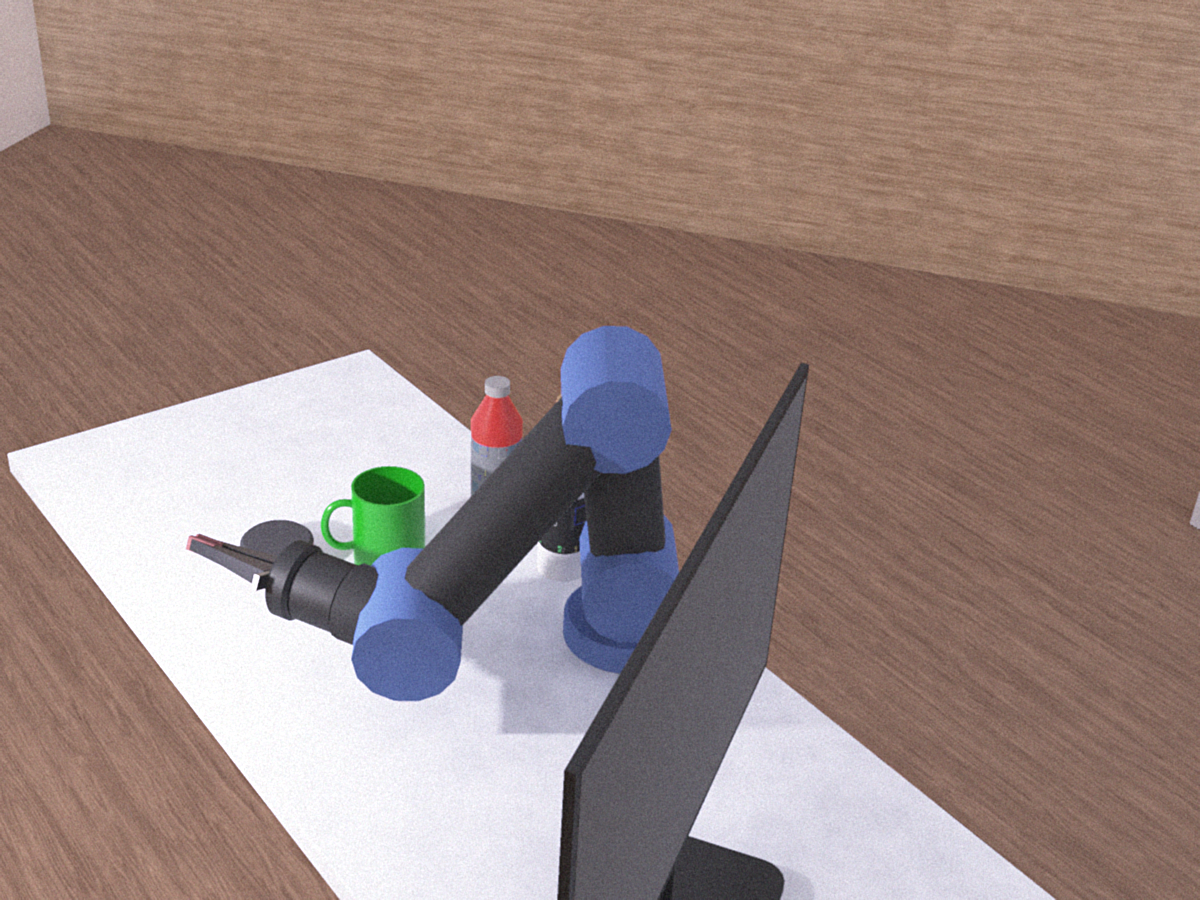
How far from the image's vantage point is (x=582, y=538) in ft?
5.572

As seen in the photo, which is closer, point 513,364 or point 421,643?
point 421,643

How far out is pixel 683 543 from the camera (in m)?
3.100

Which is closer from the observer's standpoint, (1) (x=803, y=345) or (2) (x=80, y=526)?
(2) (x=80, y=526)

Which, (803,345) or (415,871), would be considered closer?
(415,871)

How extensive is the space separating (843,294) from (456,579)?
2.782 m

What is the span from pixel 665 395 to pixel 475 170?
3136 mm

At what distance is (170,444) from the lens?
6.575 feet

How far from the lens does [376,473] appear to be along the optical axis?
1.796 metres

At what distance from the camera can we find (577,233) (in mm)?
4369

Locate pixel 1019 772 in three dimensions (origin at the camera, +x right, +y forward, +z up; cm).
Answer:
(71.0, 258.4, -54.6)

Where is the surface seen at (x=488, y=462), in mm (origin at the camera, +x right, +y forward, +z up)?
(-135, 1849, -15)

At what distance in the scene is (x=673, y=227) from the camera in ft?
14.526

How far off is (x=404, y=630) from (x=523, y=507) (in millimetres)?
167

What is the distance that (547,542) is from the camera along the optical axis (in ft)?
5.817

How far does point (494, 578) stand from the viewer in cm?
152.7

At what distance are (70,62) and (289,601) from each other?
3.712 meters

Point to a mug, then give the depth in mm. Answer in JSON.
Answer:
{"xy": [381, 520], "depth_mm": 1738}
